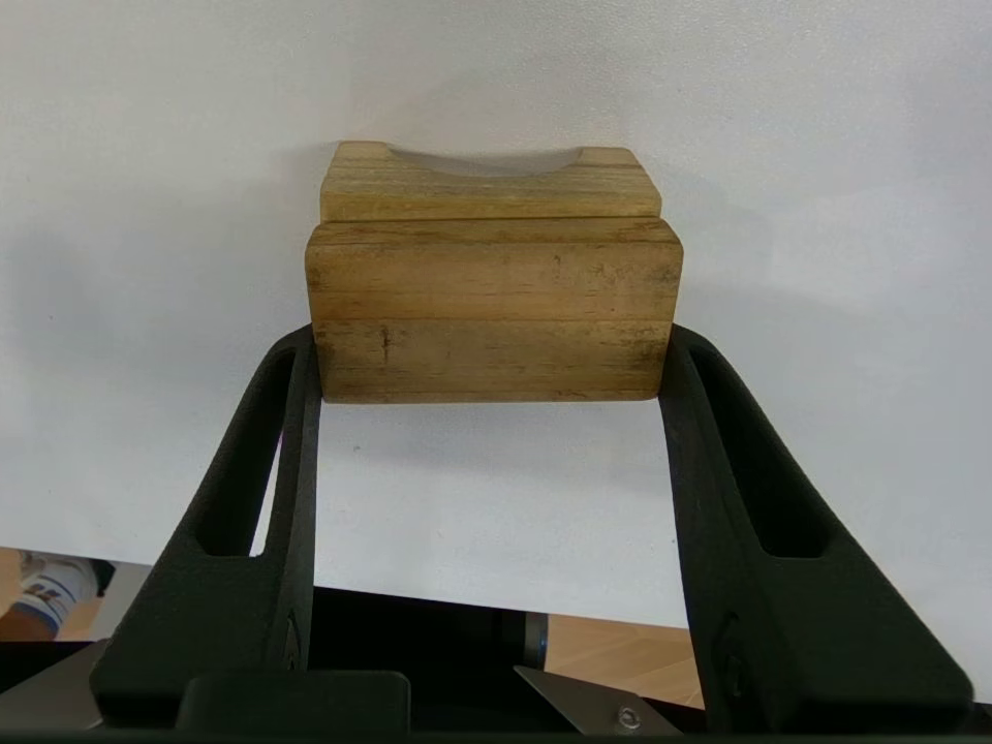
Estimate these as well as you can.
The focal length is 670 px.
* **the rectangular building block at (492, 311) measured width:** 35 millimeters
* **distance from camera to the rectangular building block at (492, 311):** 124 millimeters
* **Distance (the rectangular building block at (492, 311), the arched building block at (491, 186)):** 24 millimeters
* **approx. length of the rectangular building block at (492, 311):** 67 millimeters
